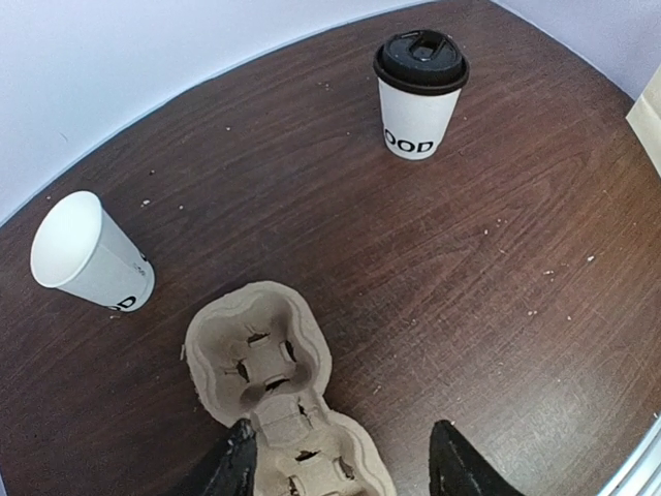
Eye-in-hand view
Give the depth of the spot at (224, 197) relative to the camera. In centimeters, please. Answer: 36.2
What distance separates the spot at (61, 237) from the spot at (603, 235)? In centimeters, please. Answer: 54.7
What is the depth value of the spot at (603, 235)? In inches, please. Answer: 12.3
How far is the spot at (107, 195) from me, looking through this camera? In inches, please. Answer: 15.1
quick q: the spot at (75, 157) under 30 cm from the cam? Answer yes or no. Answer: No
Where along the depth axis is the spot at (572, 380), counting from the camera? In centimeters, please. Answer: 25.6
